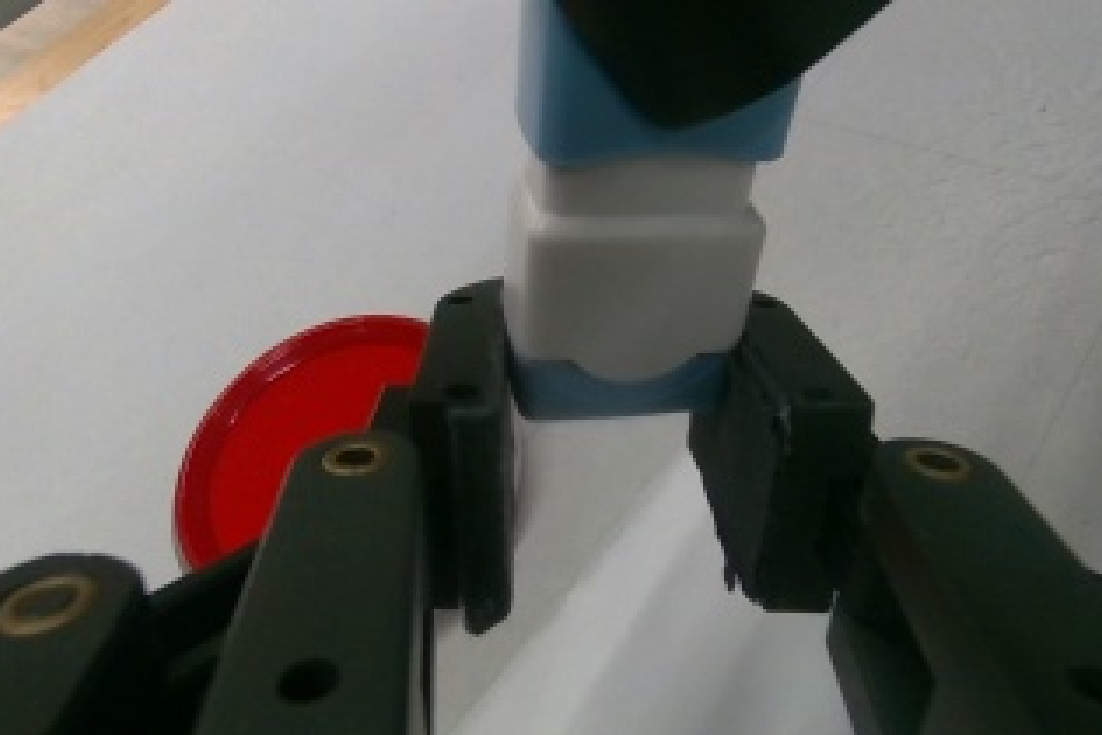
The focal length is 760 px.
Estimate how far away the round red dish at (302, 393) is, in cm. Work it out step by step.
Physical size ~ 6.7 cm
Edges: (176, 530), (386, 315)
Apparent size = sqrt((386 - 176)**2 + (530 - 315)**2) = 301 px
Distance from the camera = focal length * physical size / apparent size = 760 * 6.7 / 301 = 16.9 cm
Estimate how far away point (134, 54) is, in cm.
32.6
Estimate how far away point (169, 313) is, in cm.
22.8
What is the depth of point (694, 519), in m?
0.157
